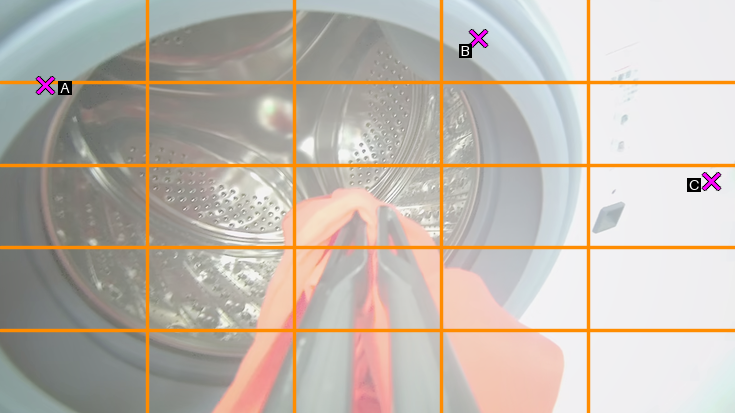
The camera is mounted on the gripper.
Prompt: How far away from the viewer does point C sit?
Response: 19cm

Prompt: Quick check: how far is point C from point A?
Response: 35cm

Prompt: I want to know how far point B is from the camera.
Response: 12cm

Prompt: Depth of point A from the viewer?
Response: 9cm

